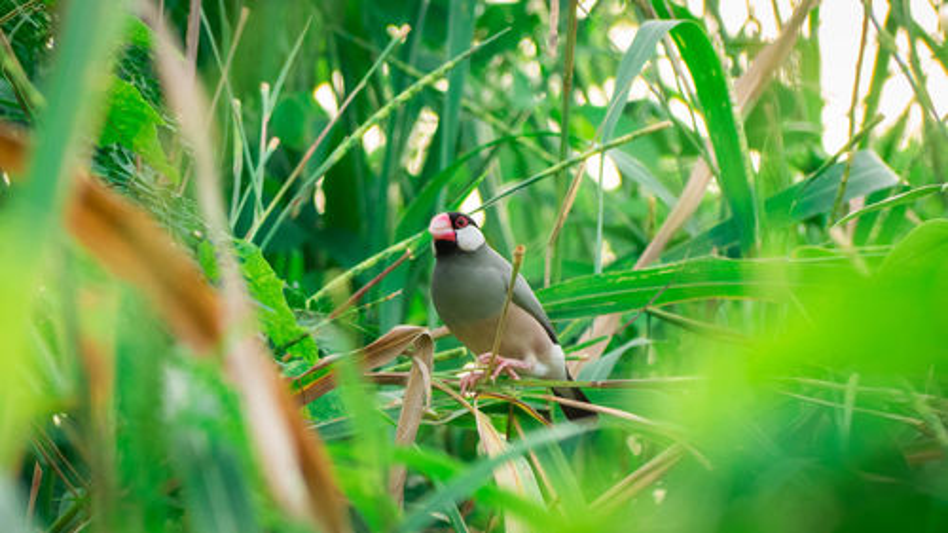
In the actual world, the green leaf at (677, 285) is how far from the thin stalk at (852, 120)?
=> 14.1 centimetres
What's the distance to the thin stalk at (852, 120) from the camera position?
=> 69.1 centimetres
